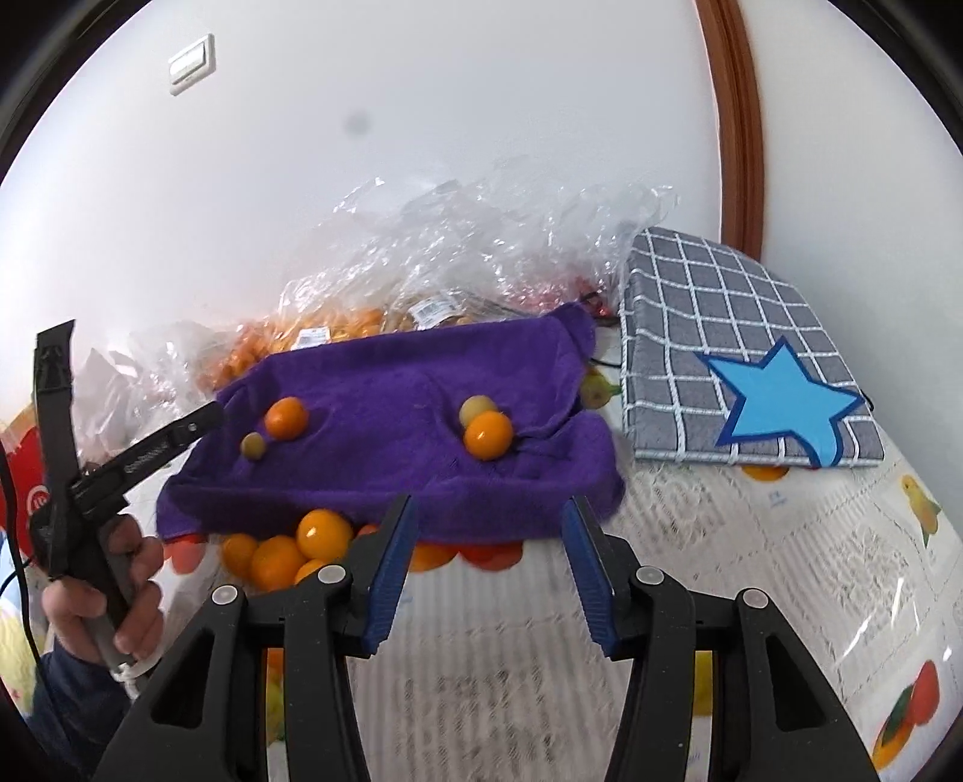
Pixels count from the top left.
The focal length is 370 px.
<question>For someone behind the camera facing the same way, is the blue star at pixel [777, 397] on their right-hand side?
Options: no | yes</question>
<answer>yes</answer>
<question>From the camera's view, which side of the blue star at pixel [777, 397] faces away from the small orange fruit at pixel [489, 432], left or right, so a sideways reach there won't hit the small orange fruit at pixel [489, 432]?
Options: left | right</question>
<answer>right</answer>
